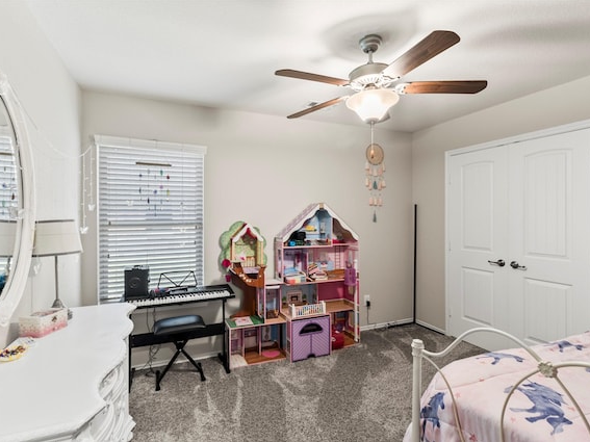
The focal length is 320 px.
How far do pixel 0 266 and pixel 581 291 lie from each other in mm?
3914

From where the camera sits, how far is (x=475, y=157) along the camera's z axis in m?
3.53

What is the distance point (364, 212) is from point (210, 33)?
2.74 metres

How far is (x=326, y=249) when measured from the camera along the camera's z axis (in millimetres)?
3717

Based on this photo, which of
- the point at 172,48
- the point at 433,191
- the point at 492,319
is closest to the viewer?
the point at 172,48

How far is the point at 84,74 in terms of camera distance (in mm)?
2429

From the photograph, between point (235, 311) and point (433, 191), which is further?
point (433, 191)

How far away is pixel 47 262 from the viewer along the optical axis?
6.16 feet

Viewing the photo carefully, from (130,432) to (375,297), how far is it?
295 cm

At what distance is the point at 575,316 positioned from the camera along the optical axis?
277cm

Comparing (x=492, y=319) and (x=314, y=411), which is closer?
(x=314, y=411)

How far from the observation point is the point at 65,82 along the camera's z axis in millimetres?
2269

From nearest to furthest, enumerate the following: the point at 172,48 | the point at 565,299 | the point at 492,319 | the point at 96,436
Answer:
the point at 96,436, the point at 172,48, the point at 565,299, the point at 492,319

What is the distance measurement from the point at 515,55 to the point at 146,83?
279 cm

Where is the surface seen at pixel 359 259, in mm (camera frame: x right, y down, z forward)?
(792, 475, 3974)

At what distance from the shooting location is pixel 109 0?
162 centimetres

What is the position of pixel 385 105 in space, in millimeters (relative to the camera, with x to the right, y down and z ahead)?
(530, -680, 1898)

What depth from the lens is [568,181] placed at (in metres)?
2.80

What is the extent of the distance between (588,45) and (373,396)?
2.87m

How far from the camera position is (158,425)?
212 cm

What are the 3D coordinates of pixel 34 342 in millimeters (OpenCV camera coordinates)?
(-1195, 558, 1433)

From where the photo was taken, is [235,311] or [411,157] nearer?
[235,311]

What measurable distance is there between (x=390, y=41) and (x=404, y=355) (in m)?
2.81
